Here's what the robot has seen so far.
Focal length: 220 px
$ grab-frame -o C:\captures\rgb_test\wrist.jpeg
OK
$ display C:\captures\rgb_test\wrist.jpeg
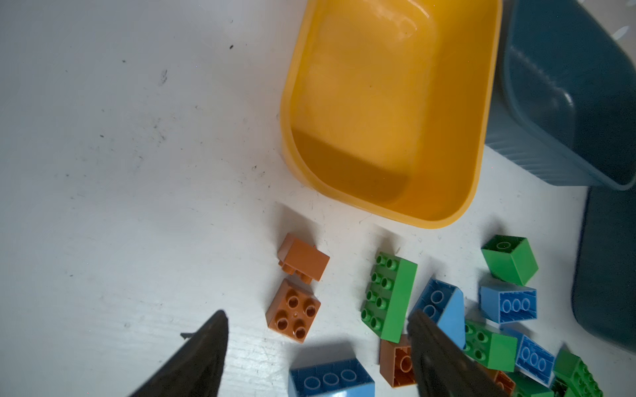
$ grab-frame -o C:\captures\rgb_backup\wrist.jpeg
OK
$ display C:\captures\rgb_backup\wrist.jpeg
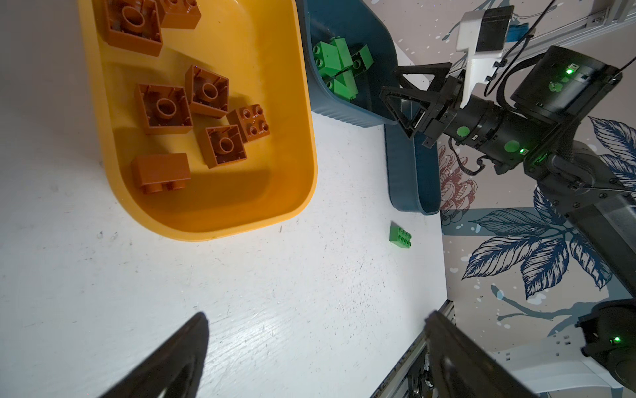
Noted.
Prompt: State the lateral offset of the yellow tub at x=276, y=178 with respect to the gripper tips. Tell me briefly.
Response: Roughly 4.5 centimeters to the left.

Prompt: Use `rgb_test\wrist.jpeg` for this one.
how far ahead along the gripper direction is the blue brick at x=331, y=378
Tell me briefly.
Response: About 4.1 centimeters.

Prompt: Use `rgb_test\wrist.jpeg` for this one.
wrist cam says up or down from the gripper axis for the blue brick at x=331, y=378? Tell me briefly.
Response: Down from the camera's view.

